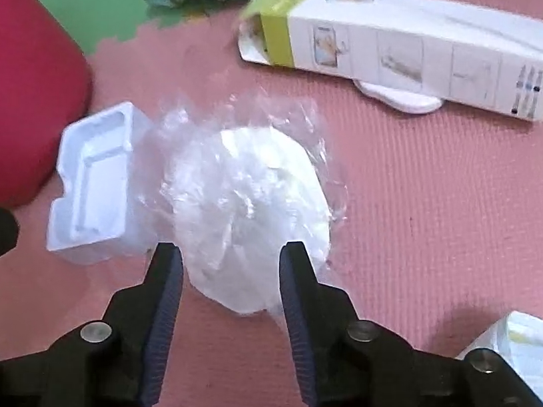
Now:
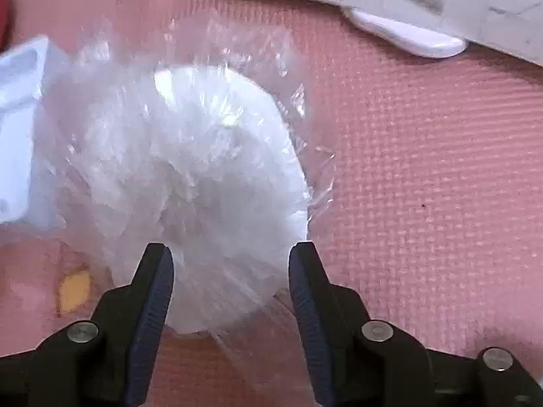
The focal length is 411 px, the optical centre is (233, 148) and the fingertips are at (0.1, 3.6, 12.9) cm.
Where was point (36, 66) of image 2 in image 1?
[124, 125]
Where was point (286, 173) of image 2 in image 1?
[314, 199]
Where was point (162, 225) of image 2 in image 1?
[230, 234]
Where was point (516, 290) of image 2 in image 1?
[482, 276]
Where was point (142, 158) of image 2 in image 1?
[216, 190]
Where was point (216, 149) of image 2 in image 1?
[266, 183]
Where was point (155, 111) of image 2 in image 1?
[224, 158]
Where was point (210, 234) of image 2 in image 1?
[263, 238]
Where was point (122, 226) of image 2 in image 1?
[202, 236]
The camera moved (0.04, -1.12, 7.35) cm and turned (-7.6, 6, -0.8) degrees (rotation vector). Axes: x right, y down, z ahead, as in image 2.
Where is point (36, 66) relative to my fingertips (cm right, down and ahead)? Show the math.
Match in image 1: (124, 125)
Lens distortion: too large to triangulate
Estimated depth ~ 23.1 cm
Right of the camera ~ -12.2 cm
Down from the camera ~ -5.1 cm
Offset = (right, down, depth) - fingertips = (-12.2, -5.1, 23.1) - (0.1, 3.6, 12.9) = (-12.3, -8.7, 10.2) cm
Is that point where the fingertips would close? no
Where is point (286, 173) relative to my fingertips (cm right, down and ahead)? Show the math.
Match in image 1: (314, 199)
Lens distortion: small
Without the rotation = (314, 199) rotated by (7.6, -6, 0.8) degrees = (269, 145)
Parallax in y = 145 - 173 = -28 px
Pixels from centre = 145 - 148 = -3 px
Depth = (focal length * move down - pixels from centre * move ahead) / parallax = (411 * (-1.12) - (-3) * 7.35) / (-28) = (-460.32 - (-22.05)) / (-28) = -438.27 / (-28) = 15.7 cm
Right of the camera = (x - centre x) * depth / focal length = (286 - 233) * 15.7 / 411 = 2.0 cm
Down from the camera = (y - centre y) * depth / focal length = (173 - 148) * 15.7 / 411 = 1.0 cm
Offset = (right, down, depth) - fingertips = (2.0, 1.0, 15.7) - (0.1, 3.6, 12.9) = (1.9, -2.6, 2.8) cm
Is that point where the fingertips would close? no
